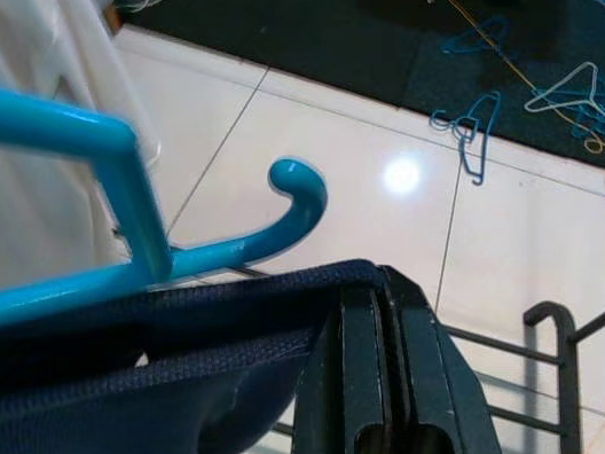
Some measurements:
Depth of the surface at (547,244) from the viewer?
924 millimetres
Find the depth of the surface at (524,243).
922 millimetres
Which one is closer to the lens, the surface at (325,368) or the surface at (236,62), in this image?
the surface at (325,368)
Which has the lower depth value, the surface at (592,194) or the surface at (305,302)?
the surface at (305,302)
